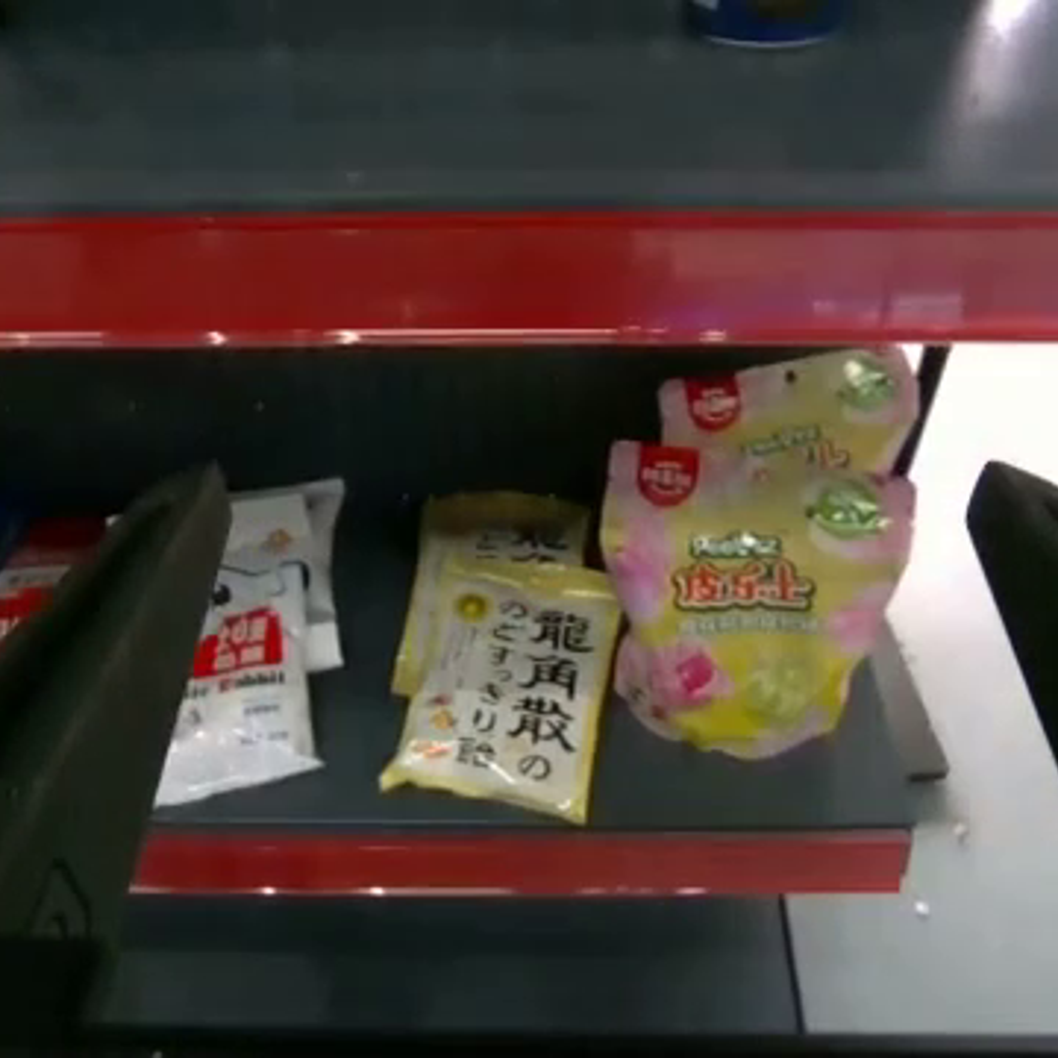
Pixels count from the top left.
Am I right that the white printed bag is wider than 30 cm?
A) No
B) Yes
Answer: A
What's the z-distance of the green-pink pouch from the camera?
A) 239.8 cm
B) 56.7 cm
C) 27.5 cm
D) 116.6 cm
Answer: B
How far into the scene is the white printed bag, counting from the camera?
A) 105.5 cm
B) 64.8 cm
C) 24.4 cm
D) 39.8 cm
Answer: B
